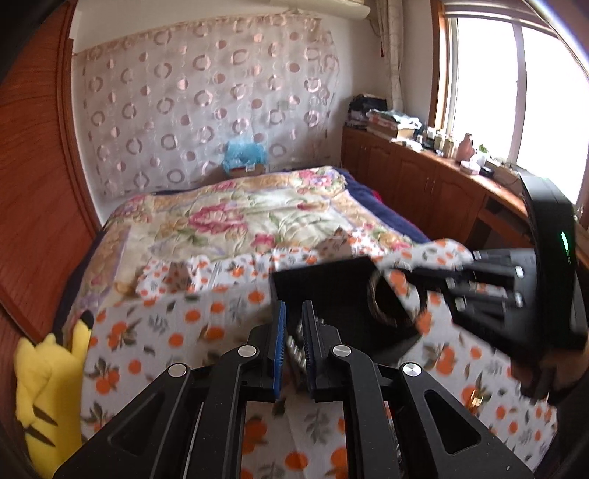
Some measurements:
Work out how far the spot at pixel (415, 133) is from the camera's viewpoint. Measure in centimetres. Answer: 145.8 centimetres.
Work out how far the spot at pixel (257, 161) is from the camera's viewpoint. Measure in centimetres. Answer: 179.9 centimetres.
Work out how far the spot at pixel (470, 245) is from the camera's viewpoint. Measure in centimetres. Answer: 112.1 centimetres.
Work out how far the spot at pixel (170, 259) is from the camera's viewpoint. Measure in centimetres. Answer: 75.0 centimetres.
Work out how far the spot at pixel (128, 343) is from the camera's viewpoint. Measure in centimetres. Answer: 21.4 centimetres.
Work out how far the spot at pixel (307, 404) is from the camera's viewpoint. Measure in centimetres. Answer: 18.4 centimetres.
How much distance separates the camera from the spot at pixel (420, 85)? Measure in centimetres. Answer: 132.6 centimetres.
